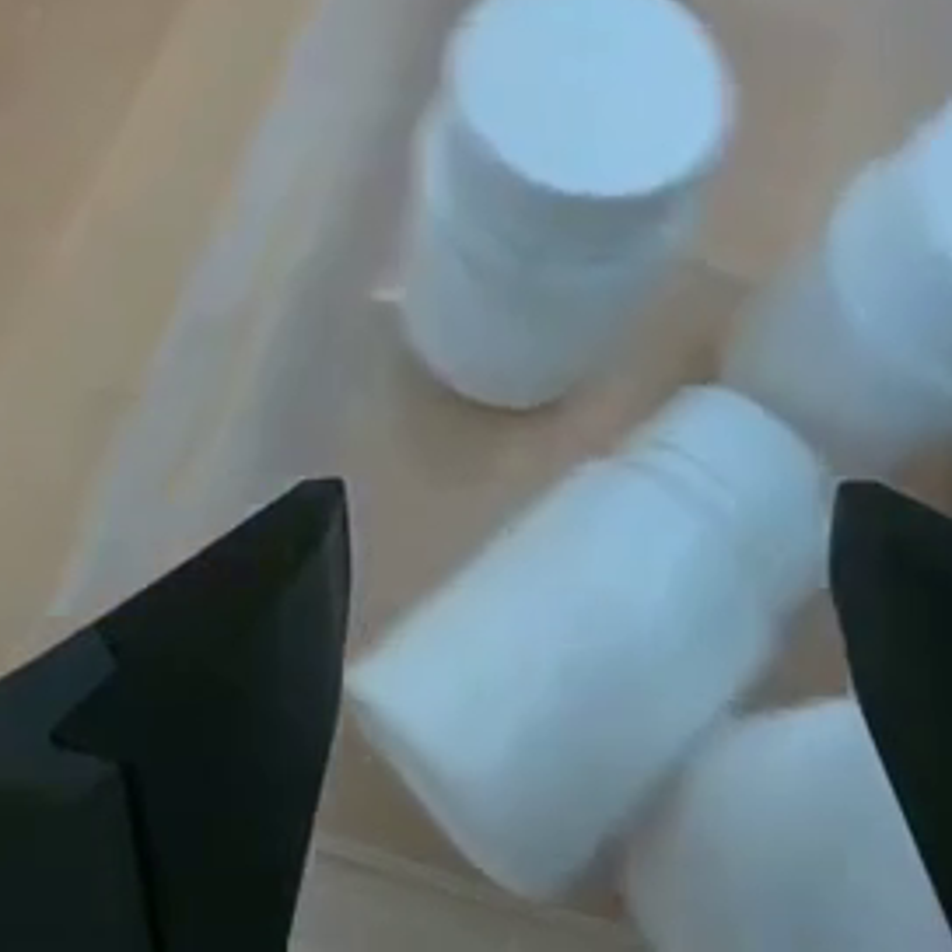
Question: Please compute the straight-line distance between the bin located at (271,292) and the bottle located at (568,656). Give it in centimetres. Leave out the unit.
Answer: 9.3

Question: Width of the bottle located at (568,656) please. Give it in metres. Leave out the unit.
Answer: 0.039

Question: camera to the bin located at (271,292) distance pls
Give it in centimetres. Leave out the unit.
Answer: 20.9

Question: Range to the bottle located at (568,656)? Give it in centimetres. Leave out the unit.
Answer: 14.9

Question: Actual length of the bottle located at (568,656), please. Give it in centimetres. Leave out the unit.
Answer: 7.8

